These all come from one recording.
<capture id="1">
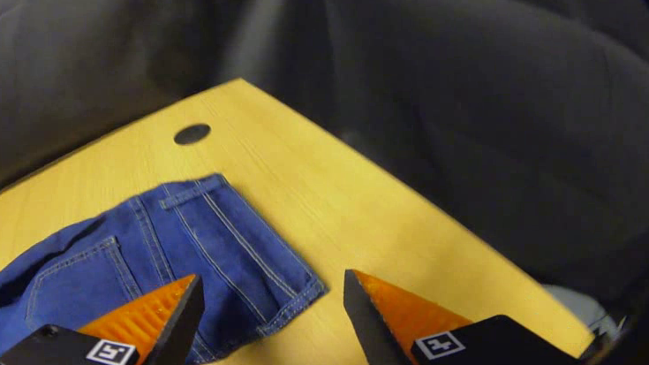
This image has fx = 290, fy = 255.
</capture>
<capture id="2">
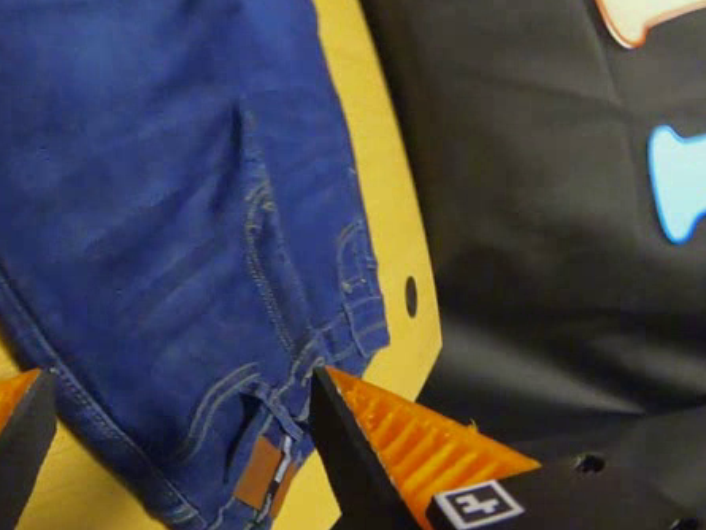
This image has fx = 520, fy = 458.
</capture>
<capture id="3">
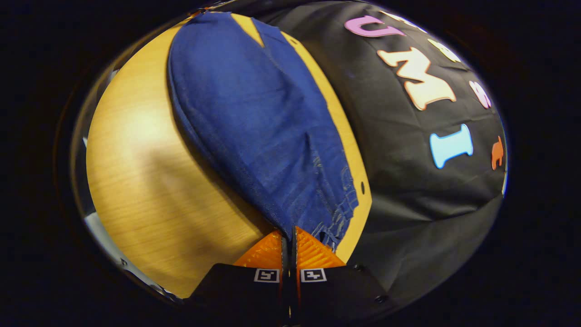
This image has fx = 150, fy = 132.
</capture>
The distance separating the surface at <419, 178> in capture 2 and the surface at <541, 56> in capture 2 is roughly 26 cm.
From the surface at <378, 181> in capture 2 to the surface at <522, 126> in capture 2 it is 23 cm.
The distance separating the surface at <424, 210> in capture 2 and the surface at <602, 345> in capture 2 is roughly 39 cm.
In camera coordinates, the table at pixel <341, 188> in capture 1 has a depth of 25 cm.
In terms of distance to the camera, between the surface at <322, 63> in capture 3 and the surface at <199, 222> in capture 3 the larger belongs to the surface at <322, 63> in capture 3.
